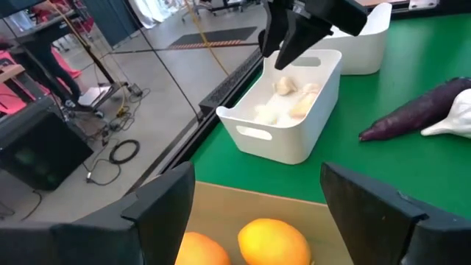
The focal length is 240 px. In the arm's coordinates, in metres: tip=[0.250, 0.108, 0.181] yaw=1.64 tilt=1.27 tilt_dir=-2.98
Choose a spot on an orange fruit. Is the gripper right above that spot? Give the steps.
Orange fruit: pixel (274, 245)
Spot straight below the gripper: below the image
Gap right in the image: about -0.015 m
Gap up in the image: about 0.037 m
Image right, in the arm's axes = (cos(yaw), sin(yaw)) = (cos(1.64), sin(1.64)) = (-0.069, 0.998)
Image up, in the arm's axes = (-sin(yaw), cos(yaw)) = (-0.998, -0.069)
Move = gap right * image right + gap up * image up = -0.015 * (-0.069, 0.998) + 0.037 * (-0.998, -0.069) = (-0.036, -0.018) m
Goal = tip + move = (0.250, 0.108) + (-0.036, -0.018) = (0.214, 0.090) m
Distance to move = sqrt((-0.036)^2 + (-0.018)^2) = 0.040 m
Lined up (within 0.02 m)? 0.040 >= 0.02, so no
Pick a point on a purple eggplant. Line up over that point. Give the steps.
Purple eggplant: pixel (425, 110)
Spot straight below the gripper: below the image
Gap right in the image: about 0.205 m
Gap up in the image: about 0.190 m
Image right, in the arm's axes = (cos(yaw), sin(yaw)) = (cos(1.64), sin(1.64)) = (-0.069, 0.998)
Image up, in the arm's axes = (-sin(yaw), cos(yaw)) = (-0.998, -0.069)
Move = gap right * image right + gap up * image up = 0.205 * (-0.069, 0.998) + 0.190 * (-0.998, -0.069) = (-0.204, 0.191) m
Goal = tip + move = (0.250, 0.108) + (-0.204, 0.191) = (0.046, 0.299) m
Distance to move = sqrt((-0.204)^2 + 0.191^2) = 0.279 m
Lined up before the move (within 0.02 m)? 0.279 >= 0.02, so no
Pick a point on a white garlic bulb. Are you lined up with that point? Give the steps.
White garlic bulb: pixel (285, 87)
Spot straight below the gripper: below the image
Gap right in the image: about 0.042 m
Gap up in the image: about 0.342 m
Image right, in the arm's axes = (cos(yaw), sin(yaw)) = (cos(1.64), sin(1.64)) = (-0.069, 0.998)
Image up, in the arm's axes = (-sin(yaw), cos(yaw)) = (-0.998, -0.069)
Move = gap right * image right + gap up * image up = 0.042 * (-0.069, 0.998) + 0.342 * (-0.998, -0.069) = (-0.344, 0.018) m
Goal = tip + move = (0.250, 0.108) + (-0.344, 0.018) = (-0.094, 0.126) m
Distance to move = sqrt((-0.344)^2 + 0.018^2) = 0.344 m
Lined up (within 0.02 m)? 0.344 >= 0.02, so no
